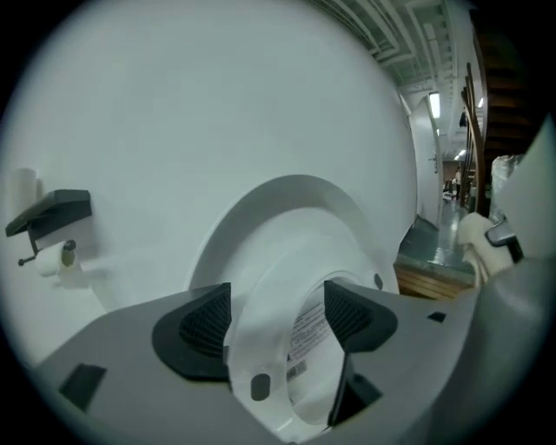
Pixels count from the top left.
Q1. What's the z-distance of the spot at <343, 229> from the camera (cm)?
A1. 21.0 cm.

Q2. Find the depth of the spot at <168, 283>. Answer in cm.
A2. 16.4 cm.

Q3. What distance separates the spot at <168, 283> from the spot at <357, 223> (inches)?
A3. 13.1 in.

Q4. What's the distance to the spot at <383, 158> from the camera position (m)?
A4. 0.492 m.

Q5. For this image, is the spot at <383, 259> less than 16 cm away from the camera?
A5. No.

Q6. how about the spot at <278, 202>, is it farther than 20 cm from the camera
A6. No.

